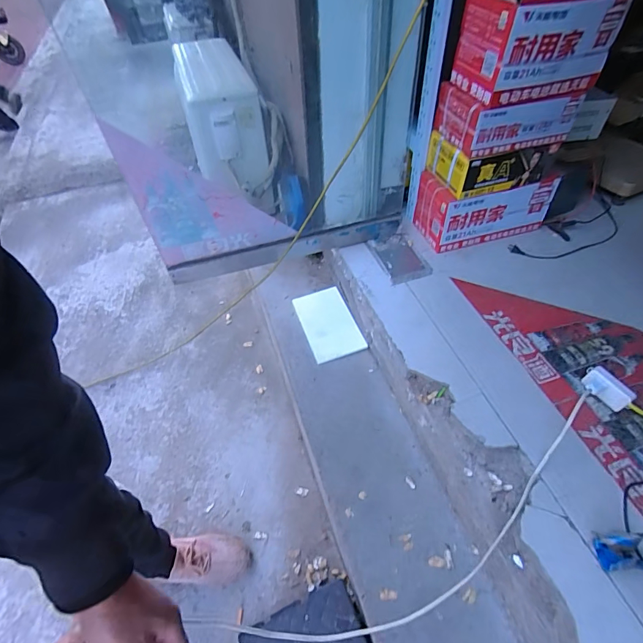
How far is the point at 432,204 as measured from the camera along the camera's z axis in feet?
4.005

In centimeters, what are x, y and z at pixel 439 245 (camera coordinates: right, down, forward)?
(39.2, -25.2, 127.3)

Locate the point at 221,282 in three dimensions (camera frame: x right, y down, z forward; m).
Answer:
(-0.430, -0.168, 1.664)

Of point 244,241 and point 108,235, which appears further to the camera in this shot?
point 108,235

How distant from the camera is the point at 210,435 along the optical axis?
121.6 centimetres

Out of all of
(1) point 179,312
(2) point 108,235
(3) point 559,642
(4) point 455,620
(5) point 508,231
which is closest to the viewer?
(3) point 559,642

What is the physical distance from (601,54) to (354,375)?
1020 millimetres

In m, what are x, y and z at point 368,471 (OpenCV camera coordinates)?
(0.122, 0.392, 1.004)

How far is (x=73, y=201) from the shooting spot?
2.092 meters

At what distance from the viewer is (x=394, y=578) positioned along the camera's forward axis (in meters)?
0.842

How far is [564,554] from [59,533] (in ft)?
2.692

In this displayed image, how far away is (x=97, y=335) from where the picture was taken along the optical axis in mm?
1491

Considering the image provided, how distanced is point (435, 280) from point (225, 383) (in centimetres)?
78.4

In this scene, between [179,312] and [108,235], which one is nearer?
[179,312]

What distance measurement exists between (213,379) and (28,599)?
716 mm

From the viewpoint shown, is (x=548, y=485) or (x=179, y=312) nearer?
(x=548, y=485)

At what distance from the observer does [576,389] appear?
2.988ft

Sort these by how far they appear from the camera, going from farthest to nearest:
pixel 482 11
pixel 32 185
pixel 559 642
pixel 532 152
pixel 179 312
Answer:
pixel 32 185 → pixel 179 312 → pixel 532 152 → pixel 482 11 → pixel 559 642

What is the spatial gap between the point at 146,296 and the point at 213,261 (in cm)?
57.8

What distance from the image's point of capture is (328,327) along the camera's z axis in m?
1.311

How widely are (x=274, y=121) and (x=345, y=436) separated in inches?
48.59

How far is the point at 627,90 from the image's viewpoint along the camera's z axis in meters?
1.480

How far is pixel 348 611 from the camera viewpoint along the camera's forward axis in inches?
32.54
